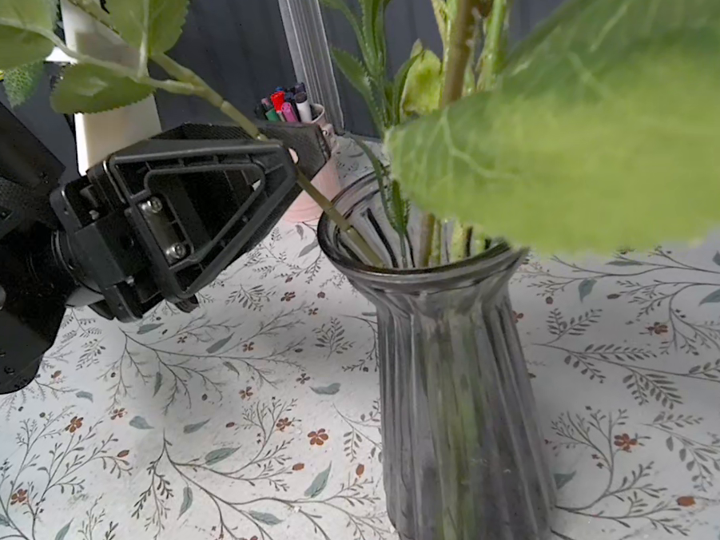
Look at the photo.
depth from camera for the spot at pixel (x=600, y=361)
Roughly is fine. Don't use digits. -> forty-four centimetres
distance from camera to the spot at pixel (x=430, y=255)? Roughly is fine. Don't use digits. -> twenty-seven centimetres
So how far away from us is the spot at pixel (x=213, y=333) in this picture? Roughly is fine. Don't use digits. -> fifty-seven centimetres
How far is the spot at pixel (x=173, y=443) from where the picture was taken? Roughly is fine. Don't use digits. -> forty-five centimetres
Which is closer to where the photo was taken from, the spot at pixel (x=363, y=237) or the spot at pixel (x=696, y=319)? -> the spot at pixel (x=363, y=237)
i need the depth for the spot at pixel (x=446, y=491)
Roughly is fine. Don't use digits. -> twenty-eight centimetres
